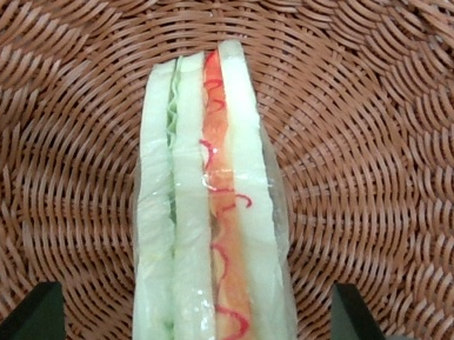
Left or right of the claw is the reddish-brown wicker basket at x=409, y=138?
The reddish-brown wicker basket at x=409, y=138? right.
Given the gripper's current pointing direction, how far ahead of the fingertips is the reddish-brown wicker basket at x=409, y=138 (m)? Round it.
It's 0.09 metres.
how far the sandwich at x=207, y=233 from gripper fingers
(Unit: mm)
I estimate 24 millimetres.
